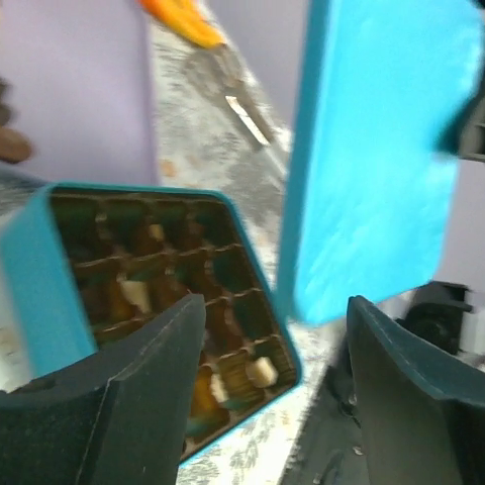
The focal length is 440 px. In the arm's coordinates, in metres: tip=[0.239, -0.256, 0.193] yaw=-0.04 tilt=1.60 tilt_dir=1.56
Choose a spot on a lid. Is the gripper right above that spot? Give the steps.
Lid: at (394, 53)
Going straight down, the gripper lands at: (30, 431)
Gap right in the image: about 0.013 m
Gap up in the image: about 0.122 m
Image right, in the arm's axes = (cos(yaw), sin(yaw)) = (cos(-0.04), sin(-0.04)) = (0.999, -0.040)
Image up, in the arm's axes = (-sin(yaw), cos(yaw)) = (0.040, 0.999)
Move = gap right * image right + gap up * image up = 0.013 * (0.999, -0.040) + 0.122 * (0.040, 0.999) = (0.018, 0.121) m
Target = tip + move = (0.239, -0.256) + (0.018, 0.121) = (0.257, -0.135) m
Distance to move = sqrt(0.018^2 + 0.121^2) = 0.122 m
Lined up (within 0.02 m)? 0.122 >= 0.02, so no
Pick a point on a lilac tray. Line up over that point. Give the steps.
Lilac tray: at (70, 53)
Going straight down, the gripper lands at: (30, 431)
Gap right in the image: about -0.094 m (measured in the arm's xy plane; from this camera angle, the point appears right of the landing spot)
Gap up in the image: about 0.314 m
Image right, in the arm's axes = (cos(yaw), sin(yaw)) = (cos(-0.04), sin(-0.04)) = (0.999, -0.040)
Image up, in the arm's axes = (-sin(yaw), cos(yaw)) = (0.040, 0.999)
Move = gap right * image right + gap up * image up = -0.094 * (0.999, -0.040) + 0.314 * (0.040, 0.999) = (-0.081, 0.317) m
Target = tip + move = (0.239, -0.256) + (-0.081, 0.317) = (0.158, 0.061) m
Distance to move = sqrt((-0.081)^2 + 0.317^2) = 0.327 m
Lined up before moving (within 0.02 m)? 0.327 >= 0.02, so no
